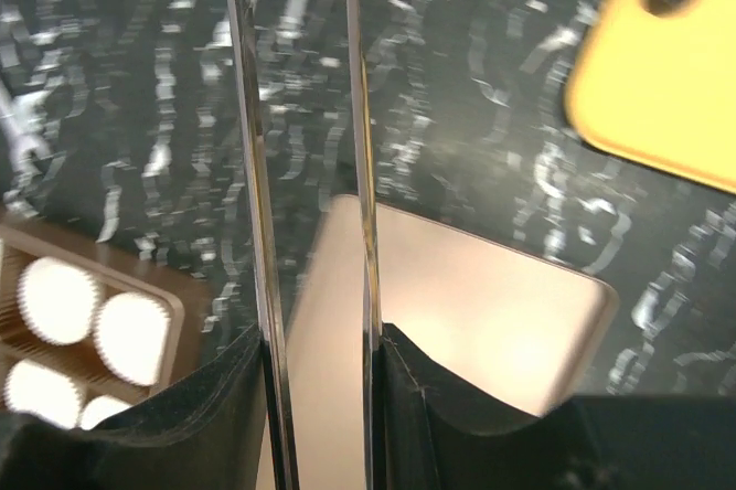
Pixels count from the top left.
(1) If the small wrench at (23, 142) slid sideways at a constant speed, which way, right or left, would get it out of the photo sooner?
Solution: left
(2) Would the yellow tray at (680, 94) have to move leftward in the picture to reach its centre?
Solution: yes
